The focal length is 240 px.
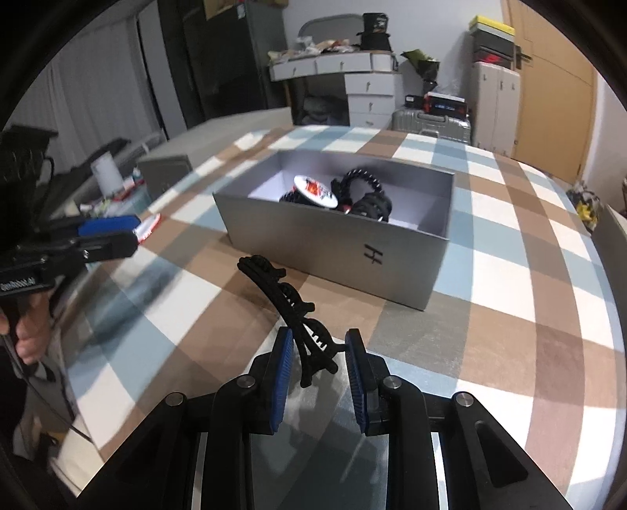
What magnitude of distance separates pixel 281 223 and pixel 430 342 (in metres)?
0.132

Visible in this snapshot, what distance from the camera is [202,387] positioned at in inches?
5.41

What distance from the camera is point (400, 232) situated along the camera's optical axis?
0.407 feet

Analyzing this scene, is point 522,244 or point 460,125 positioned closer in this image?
point 522,244

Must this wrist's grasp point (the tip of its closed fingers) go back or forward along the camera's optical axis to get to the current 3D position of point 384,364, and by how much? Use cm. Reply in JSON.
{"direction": "back", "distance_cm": 3.7}

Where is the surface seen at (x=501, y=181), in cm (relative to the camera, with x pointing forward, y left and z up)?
(28.3, -28.8, 14.4)

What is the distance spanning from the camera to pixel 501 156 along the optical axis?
360 millimetres

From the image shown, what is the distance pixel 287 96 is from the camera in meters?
1.649

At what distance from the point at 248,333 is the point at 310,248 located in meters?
0.076

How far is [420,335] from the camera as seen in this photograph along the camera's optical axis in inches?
5.82

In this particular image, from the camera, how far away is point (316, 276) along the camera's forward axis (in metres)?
0.194

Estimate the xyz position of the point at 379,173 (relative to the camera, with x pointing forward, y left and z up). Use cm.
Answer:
(20.3, -5.4, 9.0)

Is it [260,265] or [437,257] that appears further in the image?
[260,265]

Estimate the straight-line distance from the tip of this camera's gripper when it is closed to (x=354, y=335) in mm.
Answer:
22

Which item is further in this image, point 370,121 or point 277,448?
point 370,121

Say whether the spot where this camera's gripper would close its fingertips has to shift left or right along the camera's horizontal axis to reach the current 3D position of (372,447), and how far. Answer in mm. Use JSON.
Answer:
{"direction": "right", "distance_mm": 28}

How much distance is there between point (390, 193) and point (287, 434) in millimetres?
210

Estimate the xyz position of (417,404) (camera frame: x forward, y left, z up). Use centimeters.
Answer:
(6.5, -3.2, -4.2)

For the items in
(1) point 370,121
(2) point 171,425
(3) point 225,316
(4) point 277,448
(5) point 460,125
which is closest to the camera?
(2) point 171,425

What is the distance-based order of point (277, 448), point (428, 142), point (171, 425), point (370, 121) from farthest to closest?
point (370, 121) > point (428, 142) > point (277, 448) > point (171, 425)

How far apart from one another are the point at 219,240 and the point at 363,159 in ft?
0.557

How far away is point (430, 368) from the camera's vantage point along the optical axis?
131mm

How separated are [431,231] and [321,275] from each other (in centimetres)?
11.5

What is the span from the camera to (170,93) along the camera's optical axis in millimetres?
1840

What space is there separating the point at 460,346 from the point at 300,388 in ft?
0.353

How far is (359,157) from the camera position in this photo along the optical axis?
0.657 ft

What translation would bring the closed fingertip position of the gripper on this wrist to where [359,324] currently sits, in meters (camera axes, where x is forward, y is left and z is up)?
(0.031, -0.025, 0.001)
